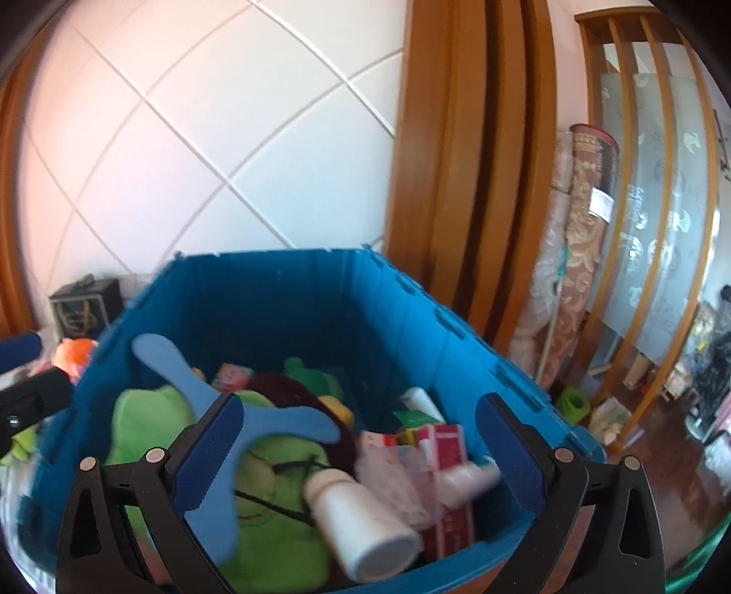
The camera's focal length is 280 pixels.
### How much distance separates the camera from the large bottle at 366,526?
It's roughly 0.148 m from the lens.

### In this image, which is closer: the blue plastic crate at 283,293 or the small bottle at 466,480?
Going with the small bottle.

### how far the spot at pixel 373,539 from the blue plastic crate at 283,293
Looks like 0.493 m.

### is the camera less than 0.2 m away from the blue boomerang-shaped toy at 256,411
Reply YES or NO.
NO

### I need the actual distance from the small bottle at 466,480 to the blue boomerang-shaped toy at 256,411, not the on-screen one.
roughly 0.207 m

